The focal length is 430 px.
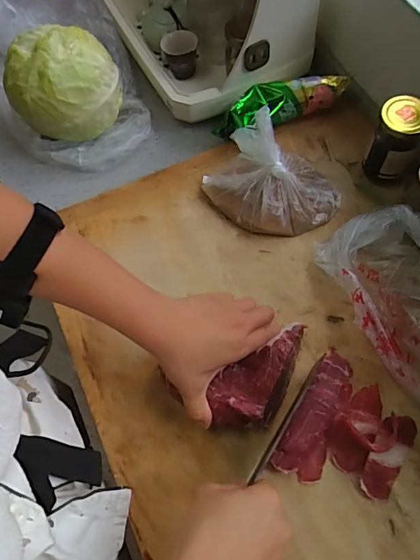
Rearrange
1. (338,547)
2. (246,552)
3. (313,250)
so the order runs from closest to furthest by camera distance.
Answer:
(246,552) → (338,547) → (313,250)

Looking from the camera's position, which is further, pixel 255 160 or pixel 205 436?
pixel 255 160

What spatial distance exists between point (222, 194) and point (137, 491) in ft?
1.220

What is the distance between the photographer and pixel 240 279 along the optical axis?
1.805ft

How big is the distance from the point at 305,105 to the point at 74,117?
1.074 feet

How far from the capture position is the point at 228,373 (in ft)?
1.571

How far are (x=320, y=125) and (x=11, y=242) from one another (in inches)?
19.29

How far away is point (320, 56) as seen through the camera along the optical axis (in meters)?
0.744

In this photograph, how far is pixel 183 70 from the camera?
2.165ft

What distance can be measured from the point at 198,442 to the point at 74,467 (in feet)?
0.511

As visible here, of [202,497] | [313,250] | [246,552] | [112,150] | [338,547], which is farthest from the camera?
[112,150]

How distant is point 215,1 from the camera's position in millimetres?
612

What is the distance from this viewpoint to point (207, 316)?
16.59 inches

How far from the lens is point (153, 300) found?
0.386 meters

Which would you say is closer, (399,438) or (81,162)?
(399,438)

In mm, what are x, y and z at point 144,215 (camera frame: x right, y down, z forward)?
(-90, -89, 597)

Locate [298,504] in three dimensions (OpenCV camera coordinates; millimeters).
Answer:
(92, 233, 446)

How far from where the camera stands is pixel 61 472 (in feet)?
1.158

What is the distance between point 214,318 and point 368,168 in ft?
1.058

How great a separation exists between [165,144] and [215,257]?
0.763 feet

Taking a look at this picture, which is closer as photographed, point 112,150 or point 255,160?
point 255,160

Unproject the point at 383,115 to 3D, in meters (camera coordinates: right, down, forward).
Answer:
(0.210, -0.199, 0.513)

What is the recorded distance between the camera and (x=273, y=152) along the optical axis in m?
0.567
